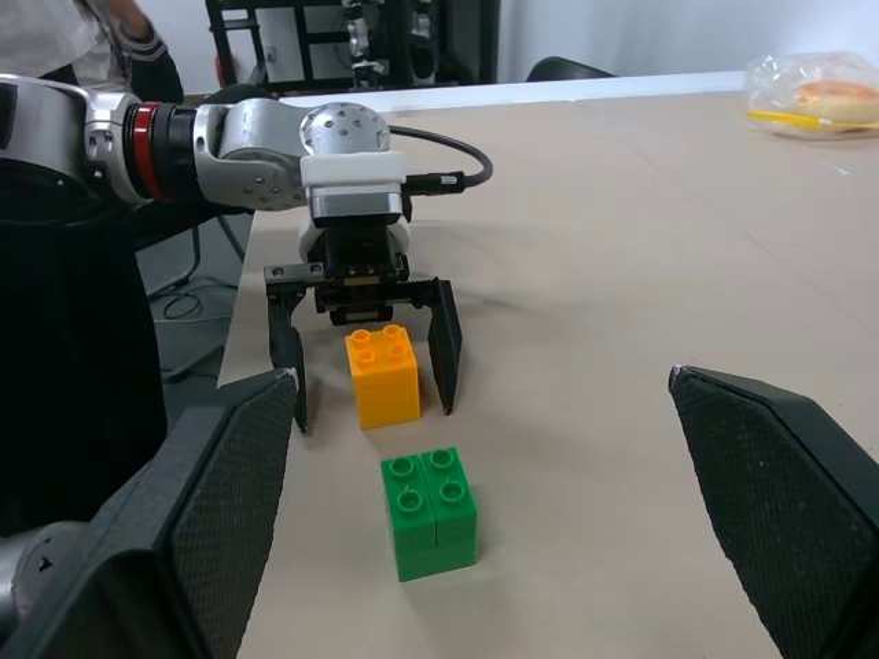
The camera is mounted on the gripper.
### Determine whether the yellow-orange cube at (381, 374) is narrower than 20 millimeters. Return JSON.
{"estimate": false}

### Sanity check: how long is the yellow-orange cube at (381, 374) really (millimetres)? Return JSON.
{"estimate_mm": 48}

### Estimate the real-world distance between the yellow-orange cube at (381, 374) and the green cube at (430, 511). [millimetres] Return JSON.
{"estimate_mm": 76}

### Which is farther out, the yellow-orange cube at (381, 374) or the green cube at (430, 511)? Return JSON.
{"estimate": "yellow-orange cube"}

